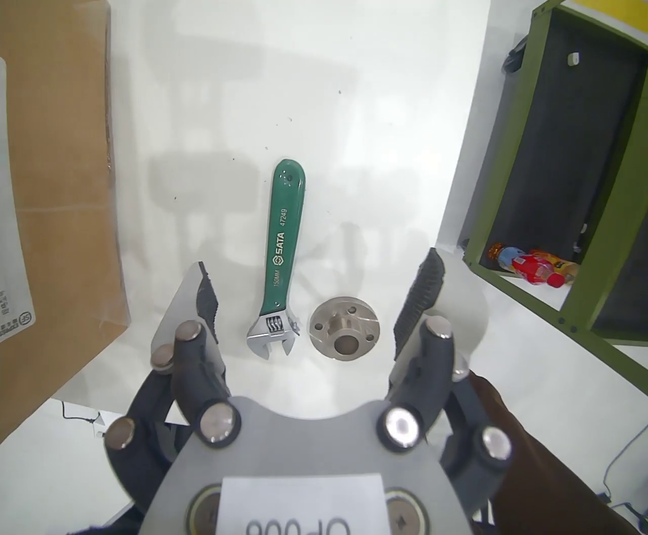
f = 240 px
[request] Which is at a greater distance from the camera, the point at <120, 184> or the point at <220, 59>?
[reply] The point at <120, 184>
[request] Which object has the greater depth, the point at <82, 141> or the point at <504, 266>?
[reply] The point at <504, 266>
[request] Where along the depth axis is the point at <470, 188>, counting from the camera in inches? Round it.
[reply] About 30 in
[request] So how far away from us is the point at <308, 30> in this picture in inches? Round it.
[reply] About 5 in
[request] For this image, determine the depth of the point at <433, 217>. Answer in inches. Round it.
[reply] About 7 in
